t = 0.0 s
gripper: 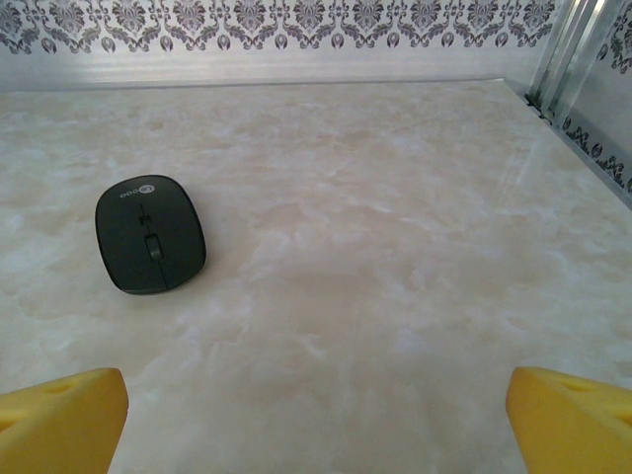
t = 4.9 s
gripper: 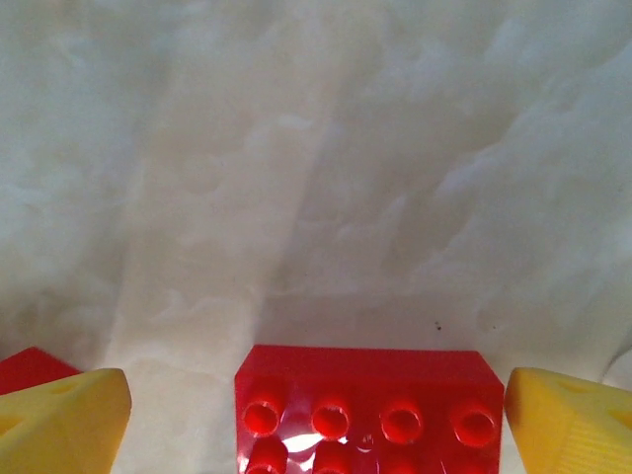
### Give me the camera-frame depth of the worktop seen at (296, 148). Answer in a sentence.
The camera sees the worktop seen at (296, 148) at a depth of 10.4cm.

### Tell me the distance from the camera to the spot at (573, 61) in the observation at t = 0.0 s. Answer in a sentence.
Along the camera's viewing axis, the spot at (573, 61) in the observation at t = 0.0 s is 41.2cm out.

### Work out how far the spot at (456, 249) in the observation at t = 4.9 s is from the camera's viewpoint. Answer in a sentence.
From where the picture was taken, the spot at (456, 249) in the observation at t = 4.9 s is about 10.3cm away.

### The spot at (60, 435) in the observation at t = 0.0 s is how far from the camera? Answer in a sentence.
The distance between the lens and the spot at (60, 435) in the observation at t = 0.0 s is 7.0cm.

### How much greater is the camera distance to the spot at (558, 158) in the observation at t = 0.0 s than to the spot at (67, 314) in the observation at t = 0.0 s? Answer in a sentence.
Depth-wise, the spot at (558, 158) in the observation at t = 0.0 s exceeds the spot at (67, 314) in the observation at t = 0.0 s by 11.3cm.

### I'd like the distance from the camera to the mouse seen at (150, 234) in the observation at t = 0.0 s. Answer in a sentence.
Along the camera's viewing axis, the mouse seen at (150, 234) in the observation at t = 0.0 s is 22.2cm out.

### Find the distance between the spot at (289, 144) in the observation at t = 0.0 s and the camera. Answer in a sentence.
The scene depth at the spot at (289, 144) in the observation at t = 0.0 s is 33.8cm.

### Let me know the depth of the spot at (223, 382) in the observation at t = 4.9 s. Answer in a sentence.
The camera is separated from the spot at (223, 382) in the observation at t = 4.9 s by 11.5cm.

